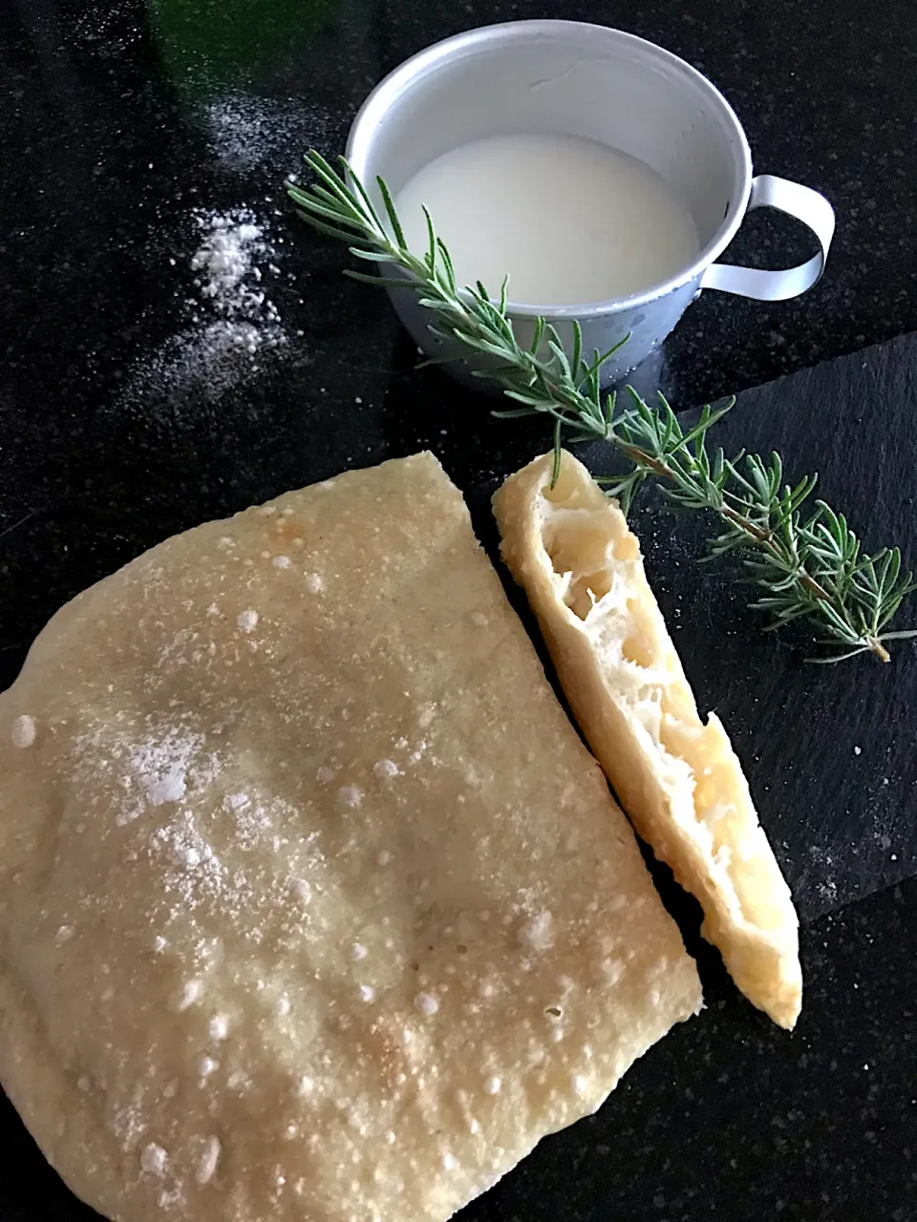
Point (409, 939) from the white liquid in cup at (549, 218), distance? Answer: About 0.176 m apart.
Need depth of the white liquid in cup at (549, 218) from the camera. Answer: Estimated at 0.405 m.
How far into the scene is the metal rim of cup at (559, 27), counting from the camera? Answer: Depth: 0.404 m.
Give the depth of the white enamel cup at (611, 116) relative to the camera. Answer: About 0.414 m.
What's the camera depth reading for the cup handle at (787, 276)? Answer: That's 0.400 m.
what is distance of the flour pile at (218, 313) to the camera Answer: 0.449 m, roughly.
distance from camera to the bread slice at (650, 721)? Answer: 0.364 m.
